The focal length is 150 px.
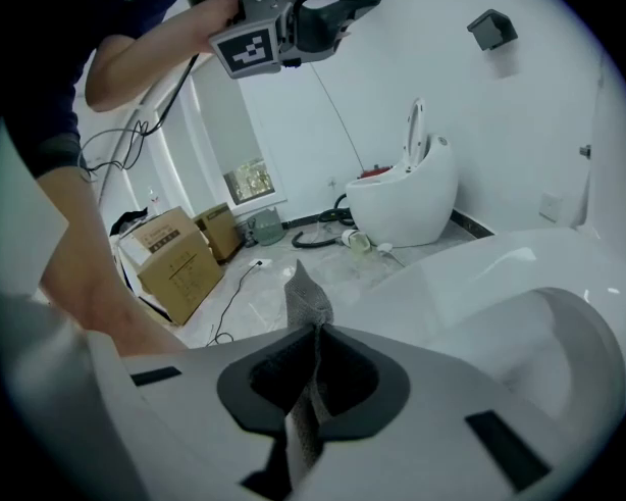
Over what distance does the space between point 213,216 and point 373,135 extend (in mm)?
1818

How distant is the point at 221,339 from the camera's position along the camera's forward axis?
710 mm

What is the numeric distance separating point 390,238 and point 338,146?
3.590 feet

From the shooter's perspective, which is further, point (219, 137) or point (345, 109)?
point (219, 137)

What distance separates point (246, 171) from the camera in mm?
1839

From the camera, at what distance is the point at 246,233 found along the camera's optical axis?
1.791 metres

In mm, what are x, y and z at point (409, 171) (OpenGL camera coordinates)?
(630, 519, -847)

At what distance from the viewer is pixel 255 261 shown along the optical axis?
1328 millimetres

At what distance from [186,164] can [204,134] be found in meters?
0.501

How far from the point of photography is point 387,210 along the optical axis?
0.800 m

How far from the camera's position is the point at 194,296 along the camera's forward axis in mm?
1001

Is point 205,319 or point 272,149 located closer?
point 205,319

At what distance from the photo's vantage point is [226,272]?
1.361 metres

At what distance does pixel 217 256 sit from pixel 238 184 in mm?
1078

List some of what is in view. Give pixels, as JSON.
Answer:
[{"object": "grey cloth", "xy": [306, 293]}, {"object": "seat", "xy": [498, 283]}]

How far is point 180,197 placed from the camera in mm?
1958

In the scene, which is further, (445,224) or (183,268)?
(183,268)

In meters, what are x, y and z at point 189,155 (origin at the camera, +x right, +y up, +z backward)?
(-1.722, 1.296, -1.617)
